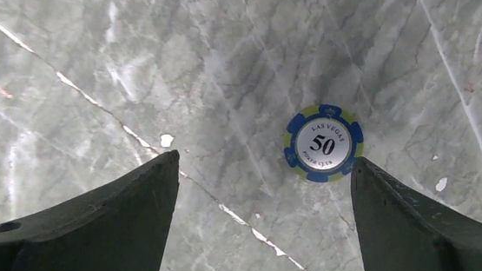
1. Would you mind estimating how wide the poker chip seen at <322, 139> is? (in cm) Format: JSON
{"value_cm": 3.9}
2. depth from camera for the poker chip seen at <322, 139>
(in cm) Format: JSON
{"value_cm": 18.7}
